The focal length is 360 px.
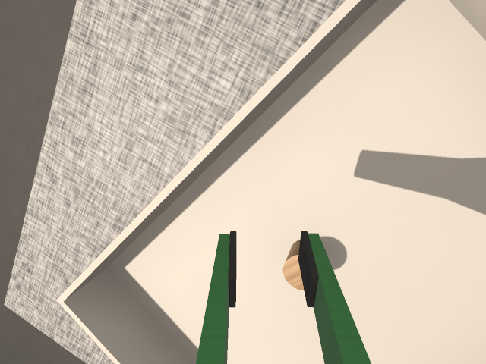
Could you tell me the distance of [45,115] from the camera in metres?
1.097

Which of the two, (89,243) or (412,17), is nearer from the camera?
(412,17)

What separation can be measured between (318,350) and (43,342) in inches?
59.90

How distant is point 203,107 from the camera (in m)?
0.221

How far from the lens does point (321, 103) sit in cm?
19.6

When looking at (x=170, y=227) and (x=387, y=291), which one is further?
(x=170, y=227)

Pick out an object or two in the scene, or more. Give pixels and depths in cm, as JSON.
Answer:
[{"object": "tray", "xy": [338, 176], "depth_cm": 20.4}]

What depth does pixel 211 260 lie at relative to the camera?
24.7 centimetres

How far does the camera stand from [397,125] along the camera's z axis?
188 millimetres

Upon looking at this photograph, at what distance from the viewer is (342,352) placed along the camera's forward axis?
0.293 ft

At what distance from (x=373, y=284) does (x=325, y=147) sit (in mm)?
88

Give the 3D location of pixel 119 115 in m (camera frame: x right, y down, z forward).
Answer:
(-0.082, -0.045, 0.240)

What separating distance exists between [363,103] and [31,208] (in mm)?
261

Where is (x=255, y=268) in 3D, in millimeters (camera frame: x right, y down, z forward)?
(8, 57, 238)

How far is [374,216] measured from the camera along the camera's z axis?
205 millimetres

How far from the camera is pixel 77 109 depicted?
250 millimetres

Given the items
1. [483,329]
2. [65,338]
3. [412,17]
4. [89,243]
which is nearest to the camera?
[412,17]

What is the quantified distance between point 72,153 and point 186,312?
143 millimetres
